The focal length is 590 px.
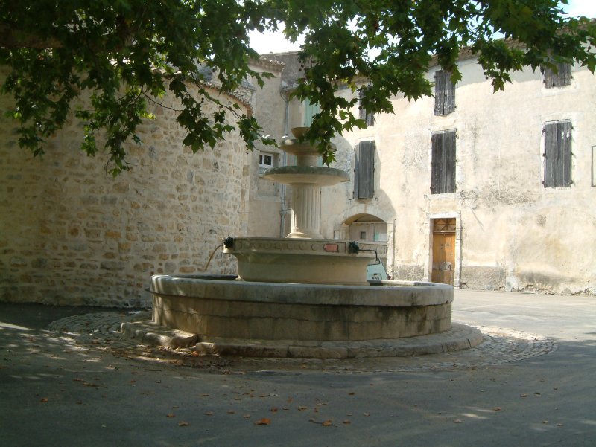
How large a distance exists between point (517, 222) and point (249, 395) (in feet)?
55.3

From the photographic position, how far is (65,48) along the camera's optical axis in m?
5.24

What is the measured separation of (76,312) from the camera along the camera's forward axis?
9.53 metres

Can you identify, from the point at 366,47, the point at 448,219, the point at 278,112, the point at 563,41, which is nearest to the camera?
the point at 563,41

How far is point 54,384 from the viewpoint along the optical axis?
455cm

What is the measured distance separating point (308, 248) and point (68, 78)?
342cm

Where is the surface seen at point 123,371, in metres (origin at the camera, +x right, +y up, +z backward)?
(-1.56, -1.32, -5.23)

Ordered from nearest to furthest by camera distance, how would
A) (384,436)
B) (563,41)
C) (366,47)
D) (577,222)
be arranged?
(384,436), (563,41), (366,47), (577,222)

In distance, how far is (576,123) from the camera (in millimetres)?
18484

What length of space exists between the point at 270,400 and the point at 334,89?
3.58 meters

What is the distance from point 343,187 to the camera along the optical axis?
24594mm

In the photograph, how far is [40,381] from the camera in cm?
463

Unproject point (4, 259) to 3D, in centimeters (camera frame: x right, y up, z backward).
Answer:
(-512, -62, -1023)

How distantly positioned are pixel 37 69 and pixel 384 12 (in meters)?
4.14

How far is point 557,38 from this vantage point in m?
5.53

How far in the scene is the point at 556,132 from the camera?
18.7 metres

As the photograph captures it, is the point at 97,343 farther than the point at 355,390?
Yes

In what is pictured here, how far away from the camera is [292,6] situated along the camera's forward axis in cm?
556

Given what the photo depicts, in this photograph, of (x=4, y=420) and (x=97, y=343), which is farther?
(x=97, y=343)

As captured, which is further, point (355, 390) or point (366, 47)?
point (366, 47)

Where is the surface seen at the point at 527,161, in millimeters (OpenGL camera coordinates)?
(7572, 2068, -19391)

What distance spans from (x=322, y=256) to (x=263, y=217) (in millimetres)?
18401

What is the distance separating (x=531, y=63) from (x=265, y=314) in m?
3.72
